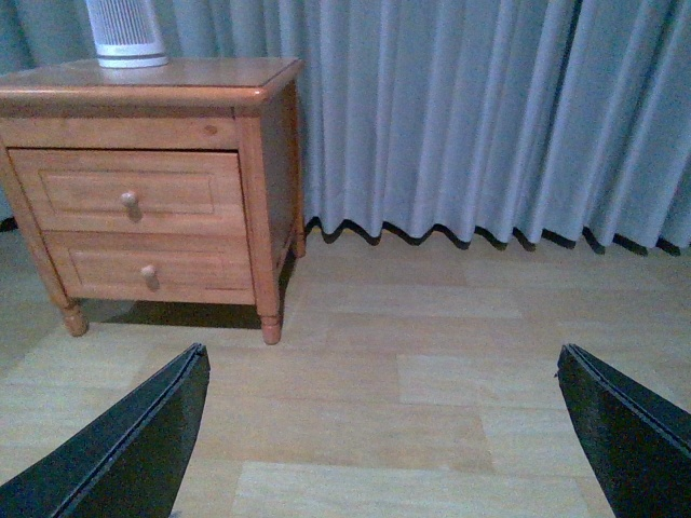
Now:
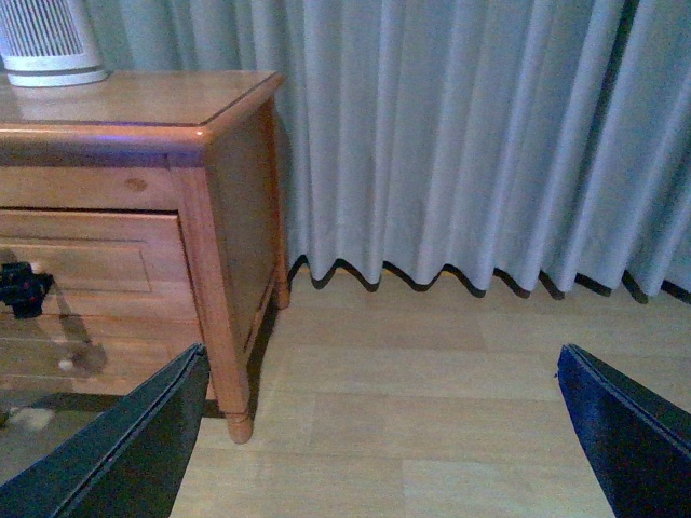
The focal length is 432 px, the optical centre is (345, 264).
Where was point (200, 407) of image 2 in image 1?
on the gripper
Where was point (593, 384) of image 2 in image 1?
on the gripper
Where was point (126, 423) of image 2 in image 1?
on the gripper
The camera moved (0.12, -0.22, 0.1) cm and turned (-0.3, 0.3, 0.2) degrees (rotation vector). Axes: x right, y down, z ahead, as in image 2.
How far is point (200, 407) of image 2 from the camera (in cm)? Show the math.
Same point in image 1: it moves with the camera, so can't triangulate
Depth by eye: about 9.7 cm
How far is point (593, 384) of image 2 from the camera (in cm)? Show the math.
Same point in image 1: it moves with the camera, so can't triangulate
Depth by eye: about 8.8 cm
